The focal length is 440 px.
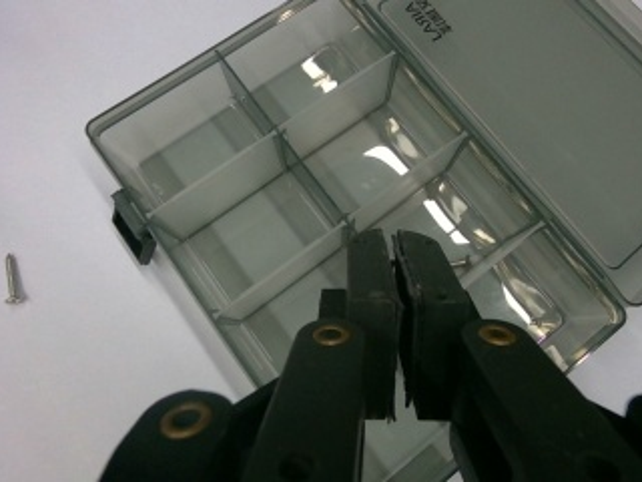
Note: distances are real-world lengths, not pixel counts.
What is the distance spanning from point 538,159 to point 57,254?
0.782ft

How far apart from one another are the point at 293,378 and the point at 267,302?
0.479 ft

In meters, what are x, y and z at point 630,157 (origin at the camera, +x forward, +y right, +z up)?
(0.206, 0.155, 0.042)

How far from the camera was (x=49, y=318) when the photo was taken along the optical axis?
0.694 ft

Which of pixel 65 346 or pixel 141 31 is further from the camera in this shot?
pixel 141 31

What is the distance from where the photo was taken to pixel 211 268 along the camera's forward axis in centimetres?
21.3

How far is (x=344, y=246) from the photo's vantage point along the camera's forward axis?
0.206 m

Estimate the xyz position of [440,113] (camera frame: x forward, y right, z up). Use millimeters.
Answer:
(222, 62, 66)

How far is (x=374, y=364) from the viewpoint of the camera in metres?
0.074

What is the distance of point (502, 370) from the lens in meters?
0.060

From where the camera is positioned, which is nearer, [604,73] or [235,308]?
[235,308]

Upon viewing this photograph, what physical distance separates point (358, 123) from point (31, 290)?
0.582ft

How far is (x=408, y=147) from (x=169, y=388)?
0.162 metres

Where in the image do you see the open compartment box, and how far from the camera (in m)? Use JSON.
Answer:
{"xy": [229, 175], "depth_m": 0.188}

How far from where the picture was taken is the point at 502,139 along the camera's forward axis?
0.683ft

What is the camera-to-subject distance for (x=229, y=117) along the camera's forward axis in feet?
0.753

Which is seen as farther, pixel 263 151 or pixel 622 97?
pixel 622 97

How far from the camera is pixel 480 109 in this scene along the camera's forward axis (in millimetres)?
211
